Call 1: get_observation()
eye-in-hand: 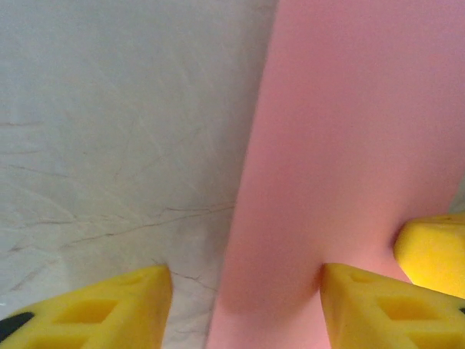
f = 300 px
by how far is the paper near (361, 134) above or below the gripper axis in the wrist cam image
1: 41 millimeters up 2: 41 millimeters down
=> 1
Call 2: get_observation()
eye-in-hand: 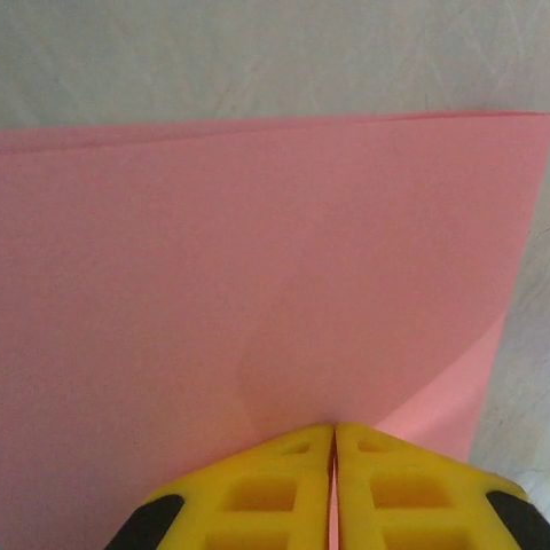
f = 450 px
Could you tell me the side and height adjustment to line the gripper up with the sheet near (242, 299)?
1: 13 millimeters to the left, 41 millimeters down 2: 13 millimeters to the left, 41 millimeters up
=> 2
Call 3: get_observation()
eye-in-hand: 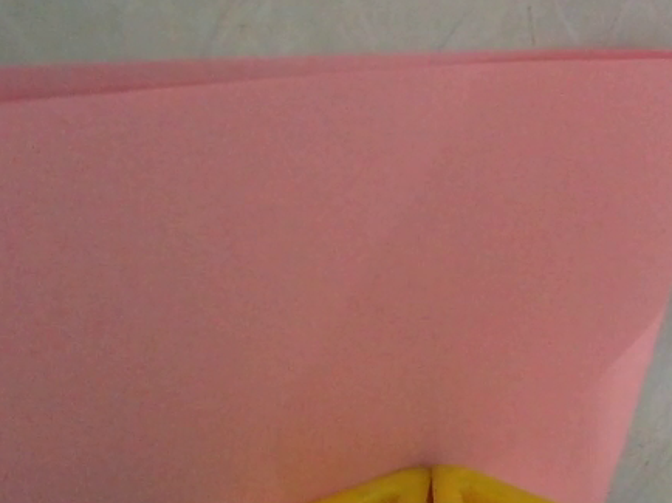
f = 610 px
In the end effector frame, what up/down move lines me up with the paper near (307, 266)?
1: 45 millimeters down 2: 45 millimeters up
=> 2
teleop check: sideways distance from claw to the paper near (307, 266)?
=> 13 millimeters to the left
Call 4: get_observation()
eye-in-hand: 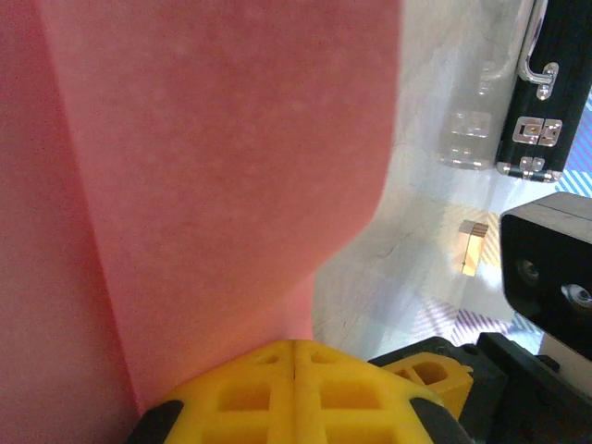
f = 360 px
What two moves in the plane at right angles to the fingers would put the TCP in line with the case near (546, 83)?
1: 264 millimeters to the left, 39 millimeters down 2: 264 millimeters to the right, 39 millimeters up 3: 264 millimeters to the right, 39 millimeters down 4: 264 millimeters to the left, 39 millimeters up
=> 2
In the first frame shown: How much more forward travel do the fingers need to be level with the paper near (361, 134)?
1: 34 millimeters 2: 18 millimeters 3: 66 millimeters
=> 2
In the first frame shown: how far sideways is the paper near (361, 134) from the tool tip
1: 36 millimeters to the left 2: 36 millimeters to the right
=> 2
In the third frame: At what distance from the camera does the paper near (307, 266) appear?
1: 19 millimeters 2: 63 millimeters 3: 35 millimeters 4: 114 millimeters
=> 2
